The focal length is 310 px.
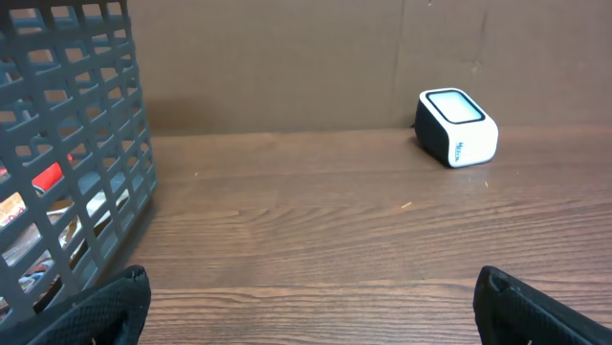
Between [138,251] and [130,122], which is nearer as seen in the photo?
[130,122]

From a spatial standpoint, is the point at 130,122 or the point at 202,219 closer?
the point at 130,122

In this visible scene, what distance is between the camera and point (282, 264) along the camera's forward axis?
321 mm

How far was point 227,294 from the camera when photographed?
0.29 meters

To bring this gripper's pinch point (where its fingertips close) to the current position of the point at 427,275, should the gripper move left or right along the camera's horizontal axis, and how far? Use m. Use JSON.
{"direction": "right", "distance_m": 0.119}

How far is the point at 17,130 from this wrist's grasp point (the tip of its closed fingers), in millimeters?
194

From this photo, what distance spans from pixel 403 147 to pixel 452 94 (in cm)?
11.8

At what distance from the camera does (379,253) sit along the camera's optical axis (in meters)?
0.33

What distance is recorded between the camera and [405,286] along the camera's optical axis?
0.29 metres

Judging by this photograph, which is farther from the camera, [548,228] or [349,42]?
[349,42]

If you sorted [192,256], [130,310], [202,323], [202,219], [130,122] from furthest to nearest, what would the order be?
[202,219] > [192,256] > [130,122] > [202,323] > [130,310]

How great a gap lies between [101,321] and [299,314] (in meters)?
0.22

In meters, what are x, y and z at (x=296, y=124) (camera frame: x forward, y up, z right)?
(0.637, 0.101, -0.023)

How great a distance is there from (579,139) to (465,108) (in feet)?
0.83

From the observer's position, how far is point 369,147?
55.0 cm

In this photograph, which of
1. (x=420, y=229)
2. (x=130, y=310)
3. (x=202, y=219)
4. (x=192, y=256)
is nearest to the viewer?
(x=130, y=310)

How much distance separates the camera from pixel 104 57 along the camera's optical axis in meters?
0.26

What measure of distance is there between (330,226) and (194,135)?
38.5 cm

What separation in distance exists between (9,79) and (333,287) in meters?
0.28

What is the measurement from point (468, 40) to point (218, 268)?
0.55 metres

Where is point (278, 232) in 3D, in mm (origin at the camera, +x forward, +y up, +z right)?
(366, -69, -34)

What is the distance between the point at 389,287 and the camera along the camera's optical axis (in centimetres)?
29.3

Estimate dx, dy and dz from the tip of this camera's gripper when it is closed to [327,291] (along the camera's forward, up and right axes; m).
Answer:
(0.196, -0.077, 0.019)

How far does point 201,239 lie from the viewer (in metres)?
0.36

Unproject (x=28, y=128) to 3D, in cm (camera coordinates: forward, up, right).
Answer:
(18.4, 2.7, -16.8)

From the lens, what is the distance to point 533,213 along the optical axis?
380 mm

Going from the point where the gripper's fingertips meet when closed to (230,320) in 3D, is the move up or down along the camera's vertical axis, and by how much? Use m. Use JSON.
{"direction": "down", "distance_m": 0.094}
